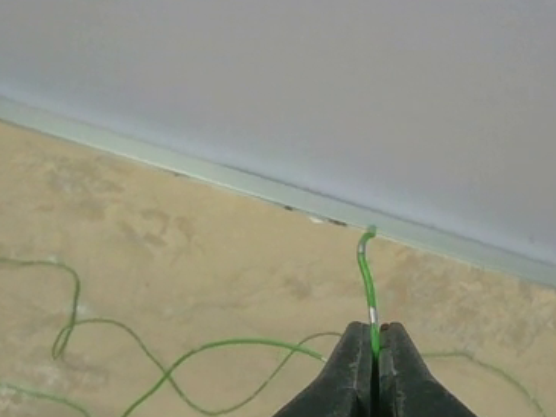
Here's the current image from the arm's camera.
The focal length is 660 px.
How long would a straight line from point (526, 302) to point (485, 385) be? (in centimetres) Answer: 8.8
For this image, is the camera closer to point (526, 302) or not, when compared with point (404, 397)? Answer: no
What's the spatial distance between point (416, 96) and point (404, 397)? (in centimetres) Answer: 41.8
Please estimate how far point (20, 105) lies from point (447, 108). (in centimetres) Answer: 37.1
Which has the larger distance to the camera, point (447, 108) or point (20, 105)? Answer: point (20, 105)
